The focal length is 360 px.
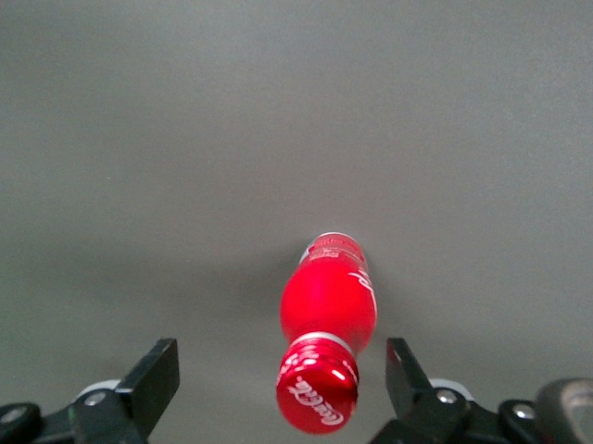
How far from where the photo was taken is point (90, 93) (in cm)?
29.8

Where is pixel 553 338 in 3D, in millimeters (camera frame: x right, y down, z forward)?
(204, 94, 286)

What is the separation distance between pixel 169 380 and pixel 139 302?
20.6 centimetres

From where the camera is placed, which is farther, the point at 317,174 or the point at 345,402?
the point at 317,174

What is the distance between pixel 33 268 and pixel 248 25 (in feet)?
0.938

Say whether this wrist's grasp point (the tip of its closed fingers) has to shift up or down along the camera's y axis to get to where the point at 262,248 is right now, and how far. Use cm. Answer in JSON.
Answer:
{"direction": "up", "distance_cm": 3.2}

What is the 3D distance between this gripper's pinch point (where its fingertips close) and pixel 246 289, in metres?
0.155

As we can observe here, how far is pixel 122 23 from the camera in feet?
0.946

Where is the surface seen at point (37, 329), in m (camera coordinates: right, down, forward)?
(-0.245, 0.100, 0.328)

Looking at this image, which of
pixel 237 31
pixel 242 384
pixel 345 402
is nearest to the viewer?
pixel 345 402

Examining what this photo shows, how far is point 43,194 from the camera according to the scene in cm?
31.2

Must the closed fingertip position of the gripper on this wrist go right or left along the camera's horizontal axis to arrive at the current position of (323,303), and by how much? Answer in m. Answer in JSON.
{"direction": "right", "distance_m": 0.020}

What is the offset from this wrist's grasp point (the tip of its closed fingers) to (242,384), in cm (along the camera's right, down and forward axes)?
(-4.2, 9.1, 16.1)

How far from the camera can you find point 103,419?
89mm

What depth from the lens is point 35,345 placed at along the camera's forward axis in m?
0.331

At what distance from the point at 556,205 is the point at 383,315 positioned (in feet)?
0.525

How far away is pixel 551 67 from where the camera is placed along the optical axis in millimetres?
263

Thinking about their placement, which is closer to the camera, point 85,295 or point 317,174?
point 317,174

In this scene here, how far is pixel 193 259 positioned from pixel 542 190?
287 millimetres

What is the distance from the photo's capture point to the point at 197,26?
0.283 m

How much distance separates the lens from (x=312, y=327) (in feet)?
0.479

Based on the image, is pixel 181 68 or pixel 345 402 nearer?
pixel 345 402

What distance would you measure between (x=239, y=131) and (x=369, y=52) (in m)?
0.119

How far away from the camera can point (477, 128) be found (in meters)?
0.273

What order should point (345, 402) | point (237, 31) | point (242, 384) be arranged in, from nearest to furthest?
point (345, 402), point (237, 31), point (242, 384)

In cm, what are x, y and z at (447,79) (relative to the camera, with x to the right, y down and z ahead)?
(11.2, -11.0, 27.1)

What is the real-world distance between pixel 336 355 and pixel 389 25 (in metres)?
0.254
